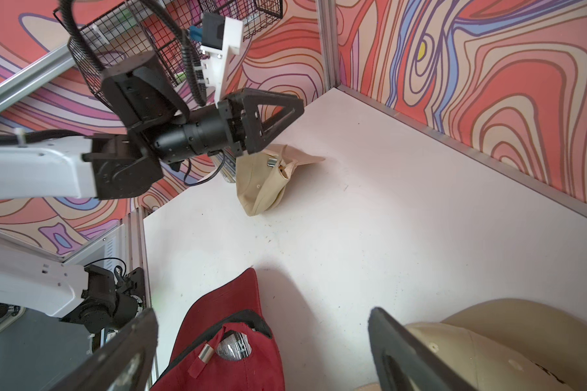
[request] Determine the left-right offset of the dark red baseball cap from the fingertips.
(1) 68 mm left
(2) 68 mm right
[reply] 1
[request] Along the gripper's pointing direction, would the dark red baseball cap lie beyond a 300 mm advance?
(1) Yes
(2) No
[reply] 2
